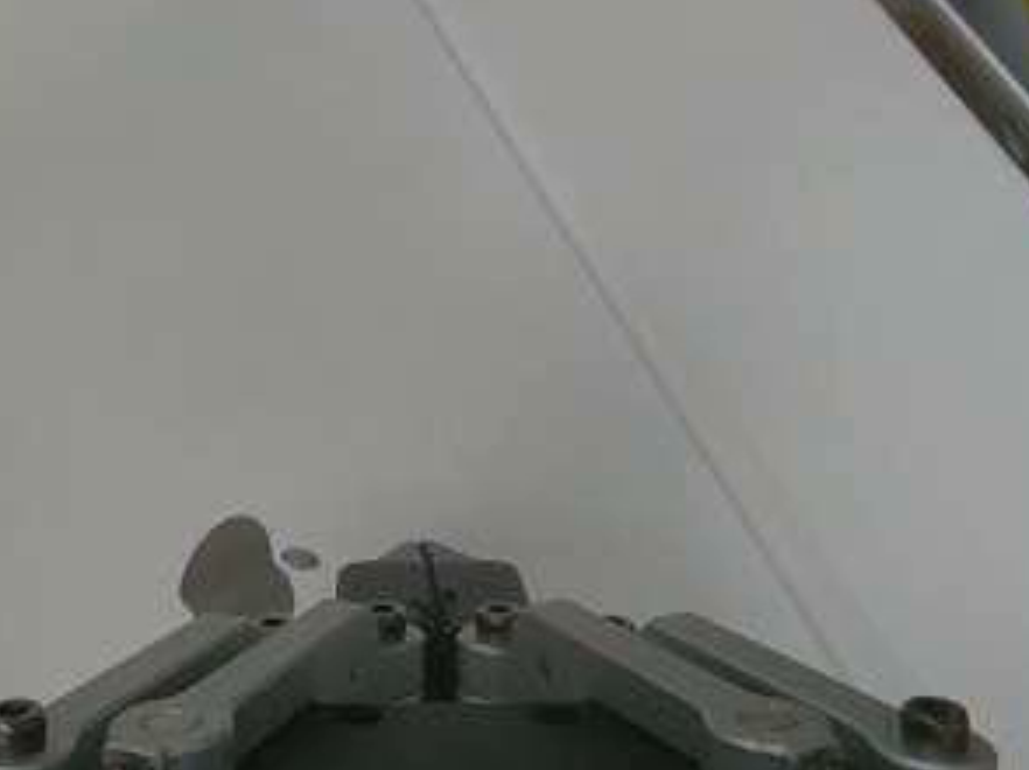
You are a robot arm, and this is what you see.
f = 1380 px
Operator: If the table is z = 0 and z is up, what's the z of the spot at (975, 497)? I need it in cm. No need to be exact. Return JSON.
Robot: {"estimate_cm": 0}
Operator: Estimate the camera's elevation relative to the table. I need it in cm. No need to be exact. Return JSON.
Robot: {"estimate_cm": 29}
